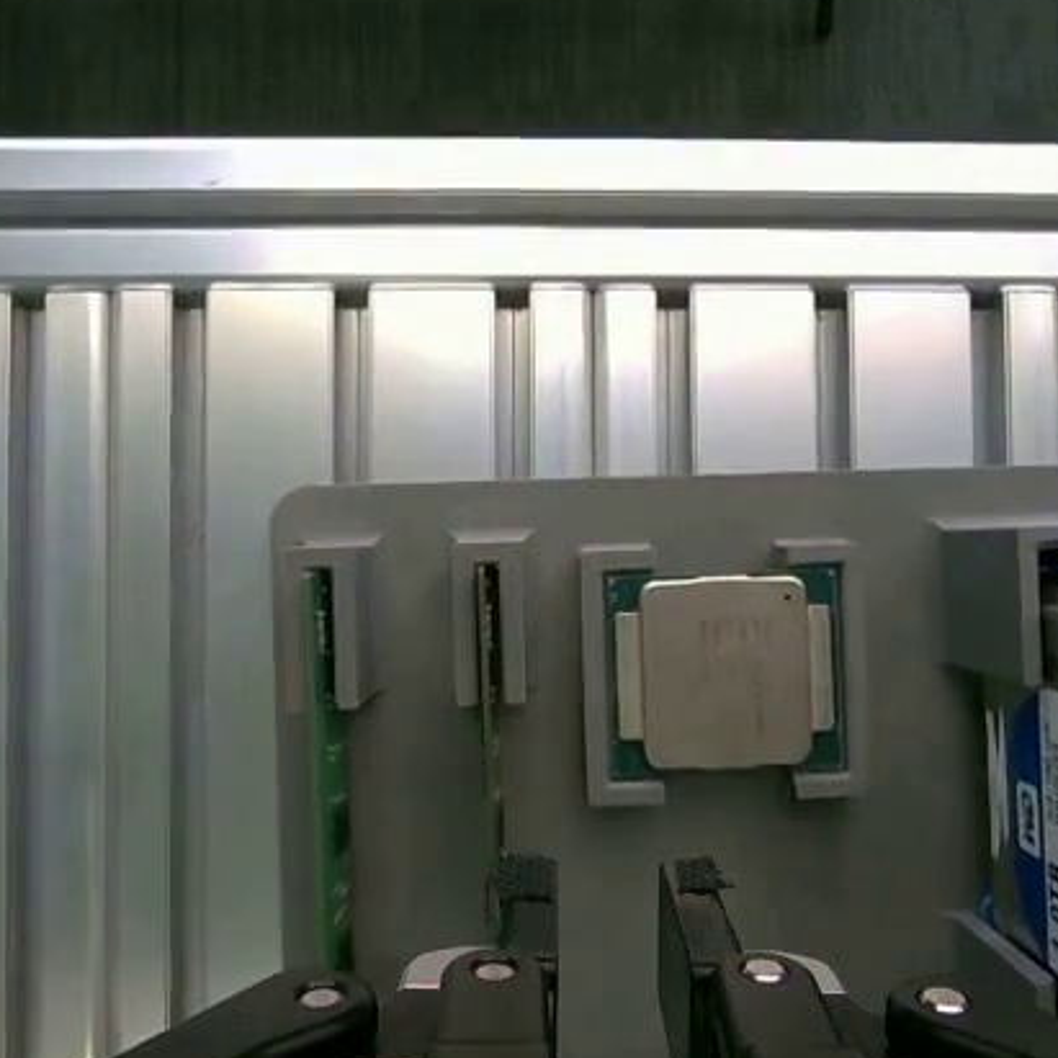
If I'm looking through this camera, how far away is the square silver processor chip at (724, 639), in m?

0.229 meters.

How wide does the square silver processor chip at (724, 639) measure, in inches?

1.5 inches.

